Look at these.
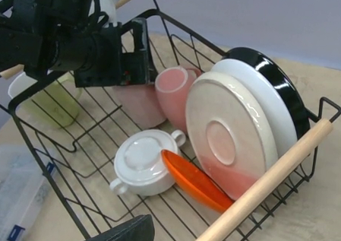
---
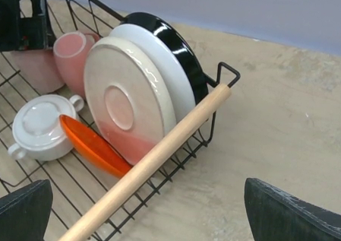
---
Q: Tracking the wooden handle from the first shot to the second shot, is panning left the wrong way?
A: no
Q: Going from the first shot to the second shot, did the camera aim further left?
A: no
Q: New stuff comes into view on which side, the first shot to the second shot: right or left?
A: right
